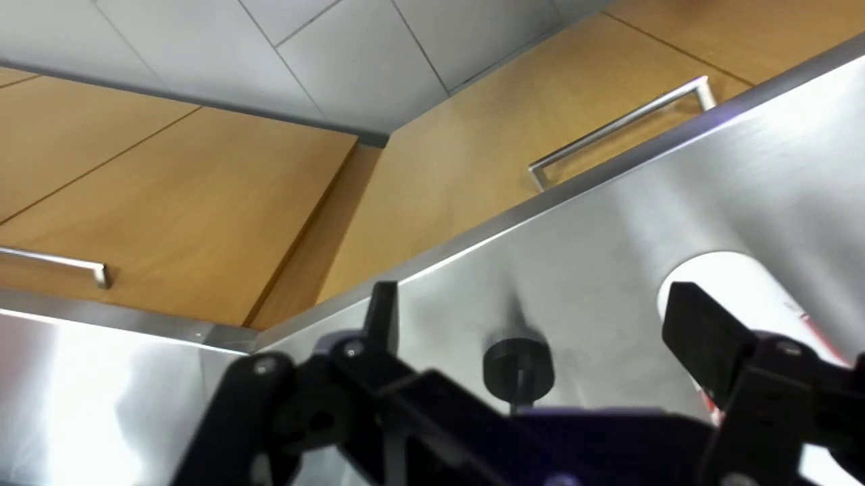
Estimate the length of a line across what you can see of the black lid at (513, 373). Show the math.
Actual span ~ 6.8 cm
Edge pixels: (483, 377), (553, 368)
Apparent span = sqrt((553 - 483)**2 + (377 - 368)**2) = 71 px
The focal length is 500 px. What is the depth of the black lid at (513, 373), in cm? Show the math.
Depth = focal length * actual span / apparent span = 500 * 6.8 / 71 = 47.9 cm
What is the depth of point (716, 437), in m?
0.078
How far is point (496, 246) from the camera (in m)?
0.422
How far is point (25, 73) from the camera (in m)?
1.244
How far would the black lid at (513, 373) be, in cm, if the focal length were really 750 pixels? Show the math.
Depth = focal length * actual span / apparent span = 750 * 6.8 / 71 = 71.8 cm
